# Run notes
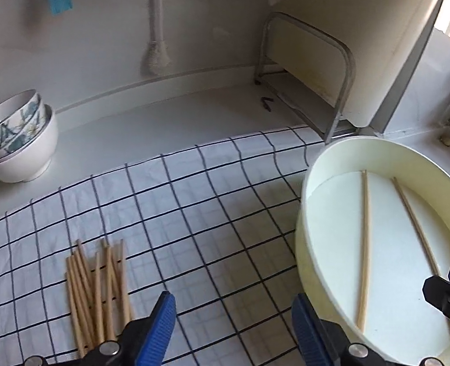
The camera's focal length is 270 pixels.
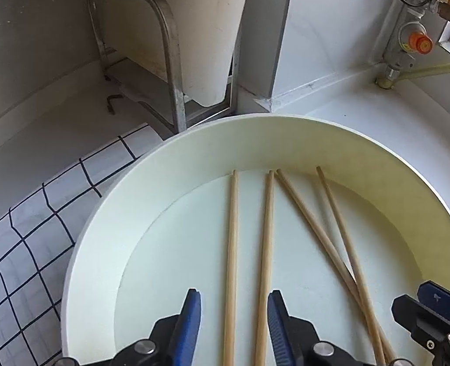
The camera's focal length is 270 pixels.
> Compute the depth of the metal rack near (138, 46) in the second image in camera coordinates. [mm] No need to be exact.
251 mm
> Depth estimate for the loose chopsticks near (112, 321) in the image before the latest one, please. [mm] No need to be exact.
219 mm
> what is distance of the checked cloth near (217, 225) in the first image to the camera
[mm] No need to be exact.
300 mm
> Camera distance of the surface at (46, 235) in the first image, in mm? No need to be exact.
274 mm
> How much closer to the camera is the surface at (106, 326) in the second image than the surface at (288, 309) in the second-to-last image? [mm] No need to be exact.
93 mm
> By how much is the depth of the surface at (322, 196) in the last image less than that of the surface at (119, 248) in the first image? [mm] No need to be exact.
45 mm
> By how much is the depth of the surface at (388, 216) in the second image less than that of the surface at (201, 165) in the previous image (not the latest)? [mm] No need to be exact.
119 mm
